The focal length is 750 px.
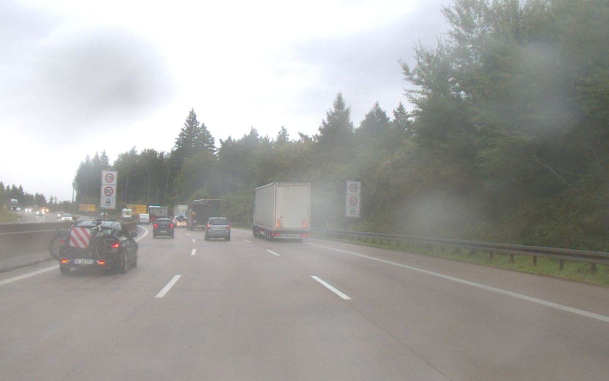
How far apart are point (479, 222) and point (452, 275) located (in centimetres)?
2148

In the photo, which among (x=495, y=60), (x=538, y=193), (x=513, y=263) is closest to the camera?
(x=513, y=263)

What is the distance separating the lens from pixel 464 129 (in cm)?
4234

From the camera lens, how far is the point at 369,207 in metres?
62.5

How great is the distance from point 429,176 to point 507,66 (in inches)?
573

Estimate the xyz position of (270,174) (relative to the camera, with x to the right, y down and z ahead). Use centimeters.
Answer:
(-230, -102, 5095)

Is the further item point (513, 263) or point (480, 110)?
point (480, 110)

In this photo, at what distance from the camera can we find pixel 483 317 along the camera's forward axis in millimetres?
12285

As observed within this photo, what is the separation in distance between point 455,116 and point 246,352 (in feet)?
122

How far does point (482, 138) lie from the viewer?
40496 millimetres

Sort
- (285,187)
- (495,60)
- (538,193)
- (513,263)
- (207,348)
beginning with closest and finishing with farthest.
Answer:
(207,348) < (513,263) < (538,193) < (495,60) < (285,187)

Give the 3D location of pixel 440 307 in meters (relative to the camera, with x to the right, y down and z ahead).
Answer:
(2.50, 2.05, 13.84)

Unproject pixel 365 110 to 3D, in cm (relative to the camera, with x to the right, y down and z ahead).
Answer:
(502, -627, 6239)

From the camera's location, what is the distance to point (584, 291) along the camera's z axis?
1710 centimetres

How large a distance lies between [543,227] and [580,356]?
26.5 metres

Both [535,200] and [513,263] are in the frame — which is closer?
[513,263]

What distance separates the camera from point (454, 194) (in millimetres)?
50068

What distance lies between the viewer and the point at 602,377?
25.1ft

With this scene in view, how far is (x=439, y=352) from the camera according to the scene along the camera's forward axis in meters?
8.86

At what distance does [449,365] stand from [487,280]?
1230cm

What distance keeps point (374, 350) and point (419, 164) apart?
47.8m

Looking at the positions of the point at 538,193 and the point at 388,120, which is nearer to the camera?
the point at 538,193

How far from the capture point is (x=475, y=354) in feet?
28.8
